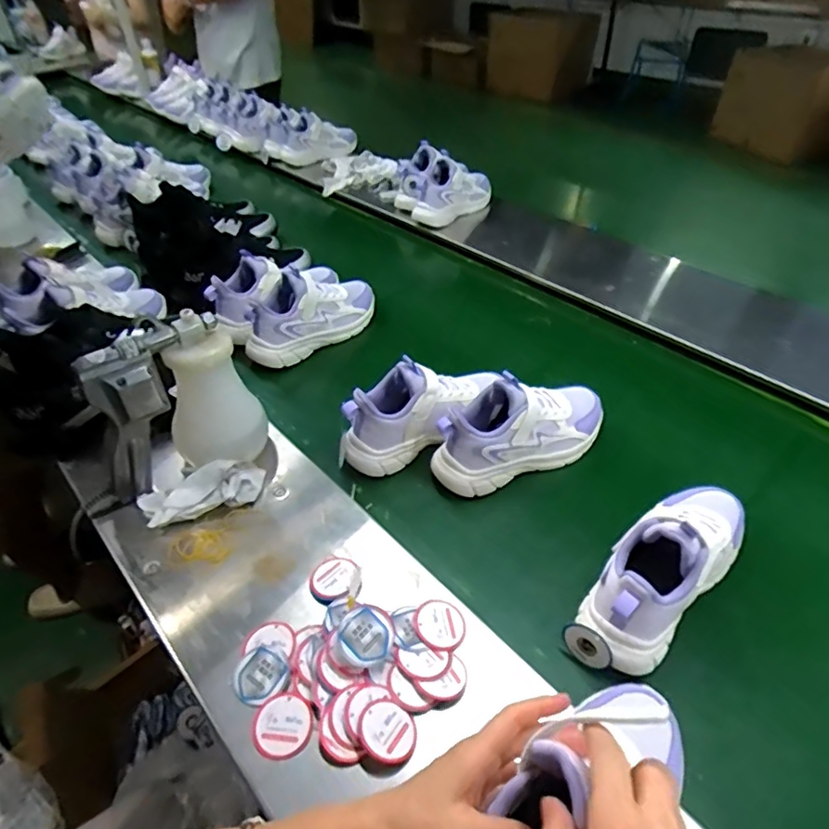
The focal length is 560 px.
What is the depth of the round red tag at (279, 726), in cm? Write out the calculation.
Opposite edges: (282, 693), (282, 760)
Actual span across the view ≈ 5.6 cm
Span in pixels = 760 - 693 = 67 px
Depth = focal length * actual span / span in pixels = 560 * 5.6 / 67 = 46.8 cm
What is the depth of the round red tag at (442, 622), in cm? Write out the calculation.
Opposite edges: (413, 626), (465, 626)
Actual span across the view ≈ 5.0 cm
Span in pixels = 465 - 413 = 52 px
Depth = focal length * actual span / span in pixels = 560 * 5.0 / 52 = 53.8 cm
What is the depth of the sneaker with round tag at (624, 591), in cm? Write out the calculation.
Opposite edges: (724, 489), (590, 668)
Actual span across the view ≈ 21.9 cm
Span in pixels = sqrt((724 - 590)^2 + (668 - 489)^2) = 224 px
Depth = focal length * actual span / span in pixels = 560 * 21.9 / 224 = 54.8 cm
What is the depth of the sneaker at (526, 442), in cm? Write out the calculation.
Opposite edges: (430, 464), (600, 400)
Actual span across the view ≈ 22.8 cm
Span in pixels = sqrt((600 - 430)^2 + (464 - 400)^2) = 182 px
Depth = focal length * actual span / span in pixels = 560 * 22.8 / 182 = 70.2 cm
